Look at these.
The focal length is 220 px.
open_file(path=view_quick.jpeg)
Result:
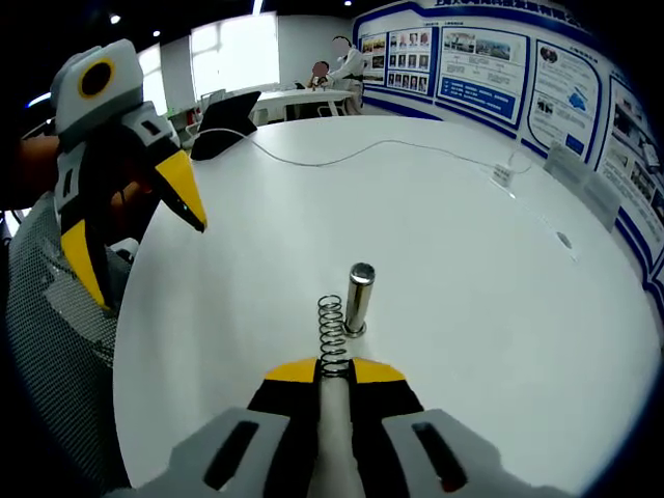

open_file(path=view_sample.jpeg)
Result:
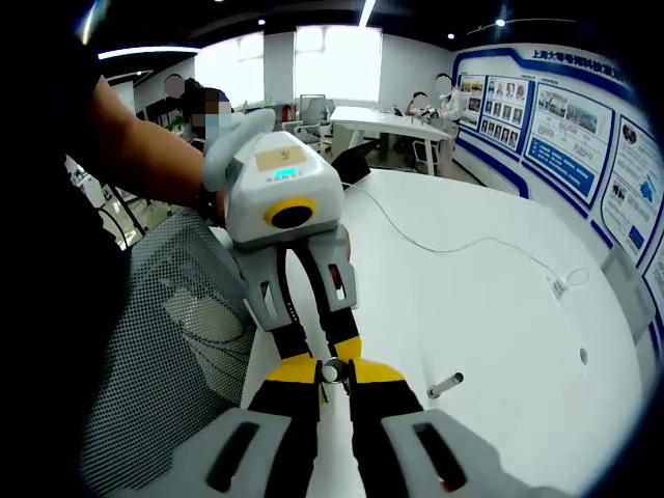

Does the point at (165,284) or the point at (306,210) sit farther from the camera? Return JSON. {"answer": "point at (165,284)"}
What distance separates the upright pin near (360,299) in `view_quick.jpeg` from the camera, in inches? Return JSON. {"answer_in": 4.0}
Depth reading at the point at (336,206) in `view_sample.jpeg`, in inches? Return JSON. {"answer_in": 5.1}
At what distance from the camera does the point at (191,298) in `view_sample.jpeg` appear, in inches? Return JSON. {"answer_in": 8.3}
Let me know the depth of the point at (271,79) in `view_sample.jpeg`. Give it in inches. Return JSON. {"answer_in": 124.3}
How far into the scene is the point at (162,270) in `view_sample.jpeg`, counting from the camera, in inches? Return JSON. {"answer_in": 7.0}
